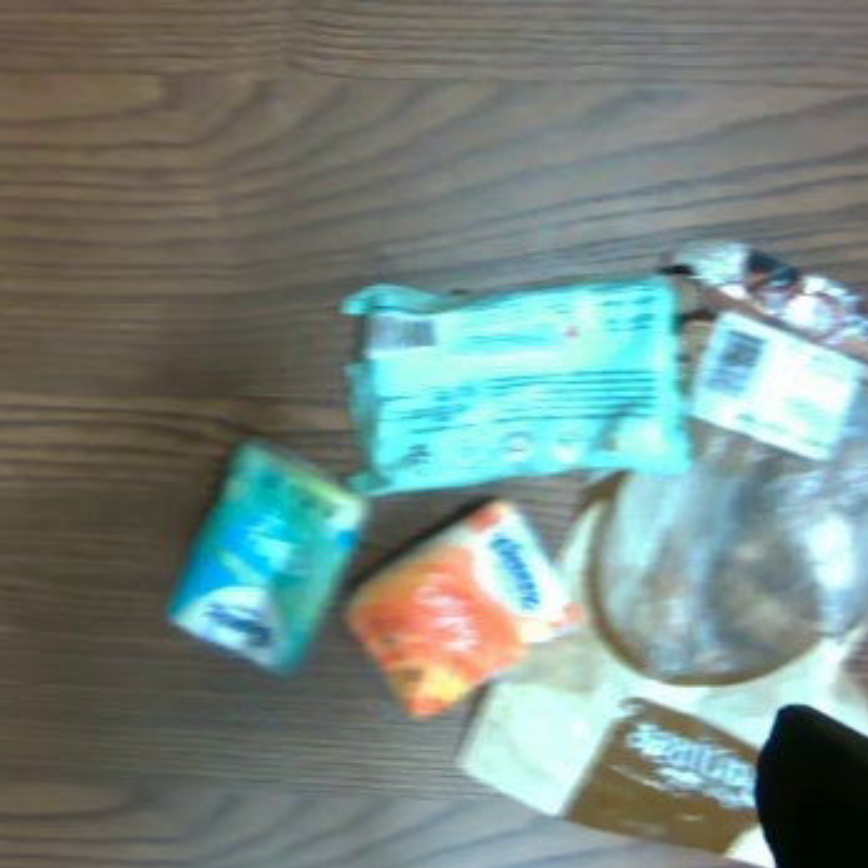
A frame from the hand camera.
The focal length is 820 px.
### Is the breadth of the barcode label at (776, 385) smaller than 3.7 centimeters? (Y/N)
N.

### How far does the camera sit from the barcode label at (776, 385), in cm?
28.0 centimeters.

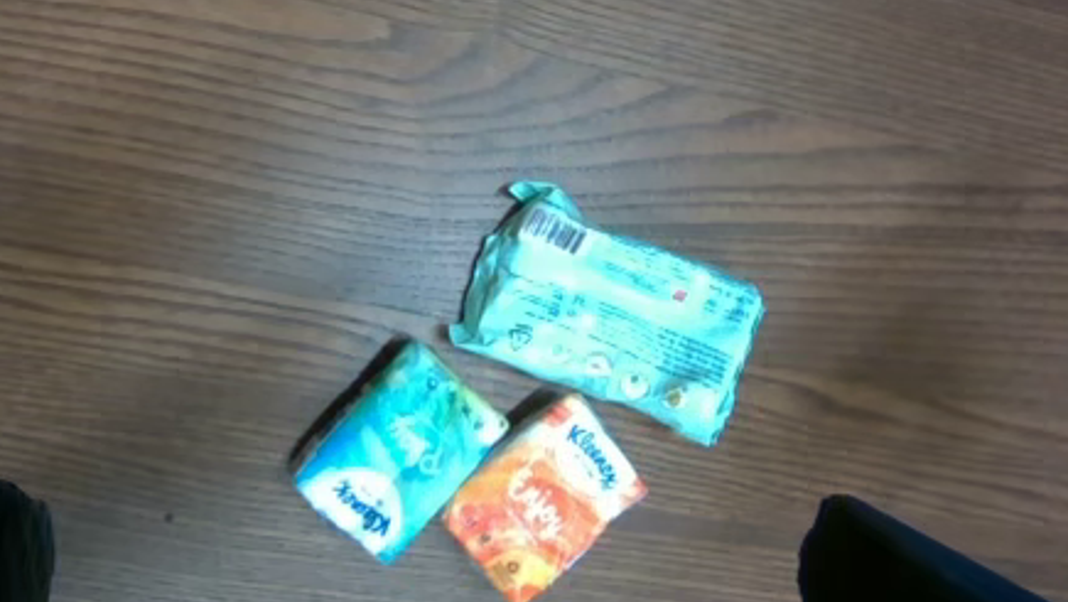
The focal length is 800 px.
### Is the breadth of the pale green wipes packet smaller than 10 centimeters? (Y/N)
Y.

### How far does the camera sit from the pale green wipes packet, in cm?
32.9 centimeters.

